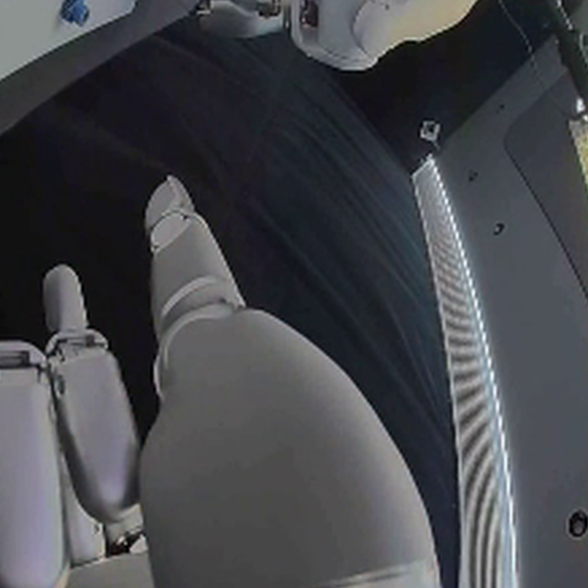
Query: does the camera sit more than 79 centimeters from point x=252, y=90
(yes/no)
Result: yes
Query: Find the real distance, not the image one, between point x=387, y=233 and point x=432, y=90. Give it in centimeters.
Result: 178.2 centimeters
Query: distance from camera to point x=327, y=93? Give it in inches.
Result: 108.7 inches
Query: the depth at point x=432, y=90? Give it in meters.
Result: 3.123 meters
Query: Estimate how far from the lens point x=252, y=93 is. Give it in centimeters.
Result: 169.1 centimeters
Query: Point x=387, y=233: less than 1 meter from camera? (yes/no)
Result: no
